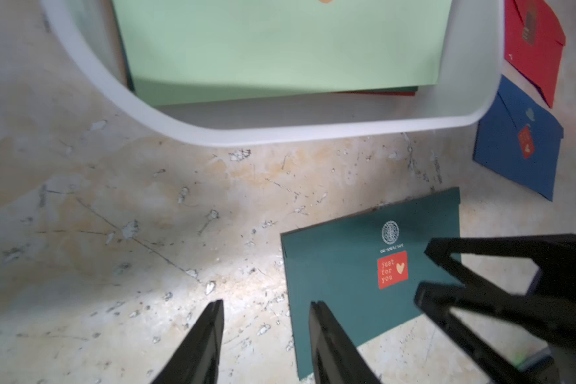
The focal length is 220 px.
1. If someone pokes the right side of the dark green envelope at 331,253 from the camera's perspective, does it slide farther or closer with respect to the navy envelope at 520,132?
farther
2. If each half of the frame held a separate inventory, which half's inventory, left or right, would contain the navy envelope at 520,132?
right
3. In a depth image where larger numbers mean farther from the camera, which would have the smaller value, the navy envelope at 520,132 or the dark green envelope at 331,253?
the dark green envelope
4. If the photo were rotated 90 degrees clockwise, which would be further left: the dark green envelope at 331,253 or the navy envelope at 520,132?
the dark green envelope
